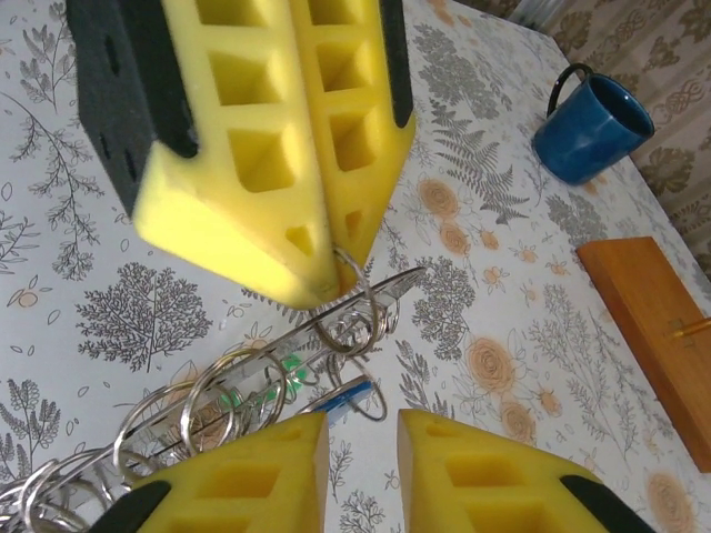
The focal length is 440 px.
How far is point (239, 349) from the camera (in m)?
0.238
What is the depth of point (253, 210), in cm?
6.7
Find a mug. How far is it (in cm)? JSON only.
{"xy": [590, 127], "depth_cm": 42.6}
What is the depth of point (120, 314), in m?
0.221
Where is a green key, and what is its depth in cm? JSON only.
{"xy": [291, 372], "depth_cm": 23.9}
